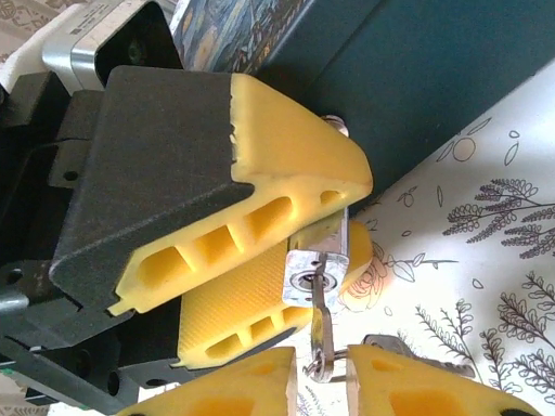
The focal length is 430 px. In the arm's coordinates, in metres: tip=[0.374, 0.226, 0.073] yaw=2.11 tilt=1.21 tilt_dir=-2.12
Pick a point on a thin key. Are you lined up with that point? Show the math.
Thin key: at (322, 325)
Going straight down, the gripper lands at: (336, 366)
Error right in the image ~ -0.004 m
Error up in the image ~ 0.011 m
Image right, in the arm's axes = (cos(yaw), sin(yaw)) = (cos(2.11), sin(2.11)) = (-0.513, 0.858)
Image up, in the arm's axes = (-sin(yaw), cos(yaw)) = (-0.858, -0.513)
Move = error right * image right + error up * image up = -0.004 * (-0.513, 0.858) + 0.011 * (-0.858, -0.513) = (-0.007, -0.009) m
Target = tip + move = (0.374, 0.226) + (-0.007, -0.009) = (0.367, 0.217) m
Length of the move = sqrt((-0.007)**2 + (-0.009)**2) = 0.011 m
Lined up (within 0.02 m)? 0.011 < 0.02, so yes
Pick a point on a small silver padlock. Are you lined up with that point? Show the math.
Small silver padlock: at (311, 274)
Going straight down, the gripper lands at: (336, 366)
Error right in the image ~ -0.004 m
Error up in the image ~ 0.023 m
Image right, in the arm's axes = (cos(yaw), sin(yaw)) = (cos(2.11), sin(2.11)) = (-0.513, 0.858)
Image up, in the arm's axes = (-sin(yaw), cos(yaw)) = (-0.858, -0.513)
Move = error right * image right + error up * image up = -0.004 * (-0.513, 0.858) + 0.023 * (-0.858, -0.513) = (-0.018, -0.015) m
Target = tip + move = (0.374, 0.226) + (-0.018, -0.015) = (0.356, 0.211) m
Length of the move = sqrt((-0.018)**2 + (-0.015)**2) = 0.023 m
Lined up (within 0.02 m)? 0.023 >= 0.02, so no
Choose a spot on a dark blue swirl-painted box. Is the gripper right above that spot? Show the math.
Dark blue swirl-painted box: at (454, 41)
Going straight down, the gripper lands at: (336, 366)
Error right in the image ~ 0.041 m
Error up in the image ~ 0.080 m
Image right, in the arm's axes = (cos(yaw), sin(yaw)) = (cos(2.11), sin(2.11)) = (-0.513, 0.858)
Image up, in the arm's axes = (-sin(yaw), cos(yaw)) = (-0.858, -0.513)
Move = error right * image right + error up * image up = 0.041 * (-0.513, 0.858) + 0.080 * (-0.858, -0.513) = (-0.090, -0.006) m
Target = tip + move = (0.374, 0.226) + (-0.090, -0.006) = (0.284, 0.220) m
Length of the move = sqrt((-0.090)**2 + (-0.006)**2) = 0.090 m
Lined up (within 0.02 m)? 0.090 >= 0.02, so no
